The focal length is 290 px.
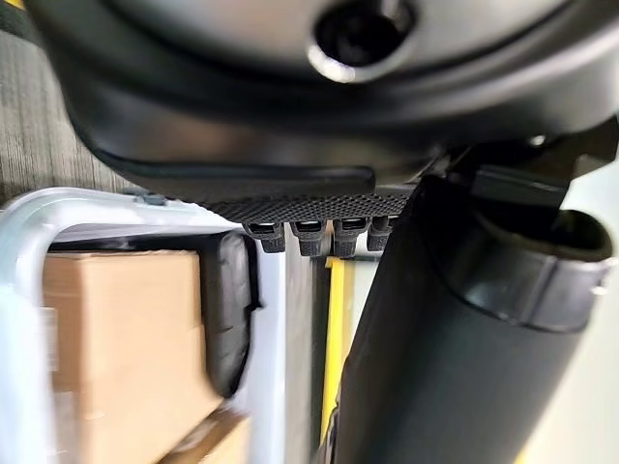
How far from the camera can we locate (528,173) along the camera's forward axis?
5.1 centimetres

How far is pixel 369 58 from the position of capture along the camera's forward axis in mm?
45

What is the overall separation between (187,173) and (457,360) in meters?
0.065

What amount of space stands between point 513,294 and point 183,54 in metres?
0.064

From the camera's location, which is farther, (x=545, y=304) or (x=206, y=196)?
(x=206, y=196)

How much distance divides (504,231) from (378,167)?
25 millimetres

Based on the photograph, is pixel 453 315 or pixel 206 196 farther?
pixel 206 196

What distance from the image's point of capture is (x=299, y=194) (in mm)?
71

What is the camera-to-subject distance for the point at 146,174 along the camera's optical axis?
0.206ft

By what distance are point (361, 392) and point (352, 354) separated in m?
0.010

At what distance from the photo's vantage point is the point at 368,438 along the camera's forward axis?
0.228 ft

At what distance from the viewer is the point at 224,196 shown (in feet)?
0.240

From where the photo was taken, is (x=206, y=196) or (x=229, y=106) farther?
(x=206, y=196)

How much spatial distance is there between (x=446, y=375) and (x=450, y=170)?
0.129ft

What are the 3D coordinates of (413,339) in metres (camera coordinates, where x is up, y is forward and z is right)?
(-0.019, 0.058, 0.018)

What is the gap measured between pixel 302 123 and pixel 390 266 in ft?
0.111

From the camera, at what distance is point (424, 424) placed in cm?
6.1

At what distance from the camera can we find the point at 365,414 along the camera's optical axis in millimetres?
70

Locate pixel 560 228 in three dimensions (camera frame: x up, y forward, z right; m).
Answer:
(0.003, 0.051, 0.041)

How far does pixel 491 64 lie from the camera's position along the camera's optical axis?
44 mm

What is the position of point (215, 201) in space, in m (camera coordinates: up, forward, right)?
(0.011, 0.079, -0.029)
